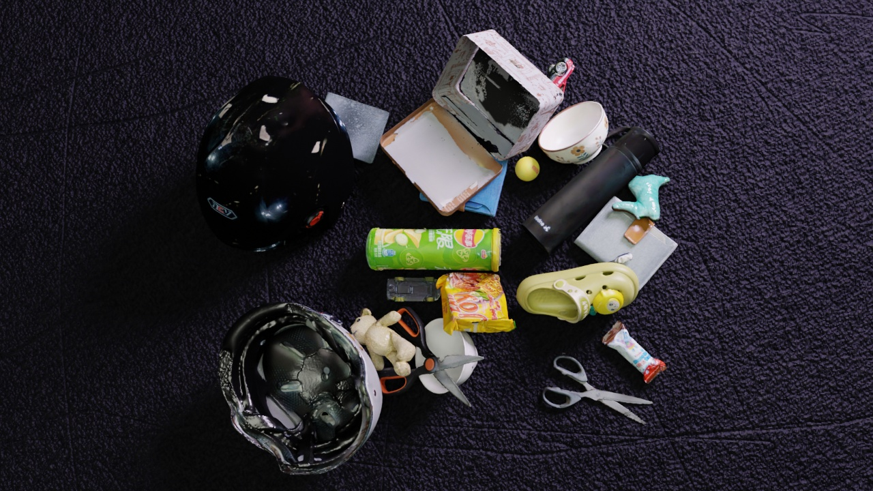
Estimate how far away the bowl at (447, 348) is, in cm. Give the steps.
Endpoints: (441, 318), (441, 394)
Real span ~ 12.3 cm
Span in pixels = 394 - 318 = 76 px
Focal length ~ 630 px
Depth = focal length * real span / span in pixels = 630 * 12.3 / 76 = 102.0 cm
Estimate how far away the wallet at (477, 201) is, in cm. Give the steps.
Endpoints: (418, 194), (500, 194)
Real span ~ 13.8 cm
Span in pixels = 500 - 418 = 82 px
Depth = focal length * real span / span in pixels = 630 * 13.8 / 82 = 106.0 cm
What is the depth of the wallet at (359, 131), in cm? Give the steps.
Endpoints: (324, 100), (387, 122)
Real span ~ 11.5 cm
Span in pixels = sqrt((387 - 324)**2 + (122 - 100)**2) = 67 px
Depth = focal length * real span / span in pixels = 630 * 11.5 / 67 = 108.1 cm
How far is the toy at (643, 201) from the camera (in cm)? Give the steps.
Endpoints: (612, 205), (659, 217)
Real span ~ 7.8 cm
Span in pixels = sqrt((659 - 612)**2 + (217 - 205)**2) = 49 px
Depth = focal length * real span / span in pixels = 630 * 7.8 / 49 = 100.3 cm
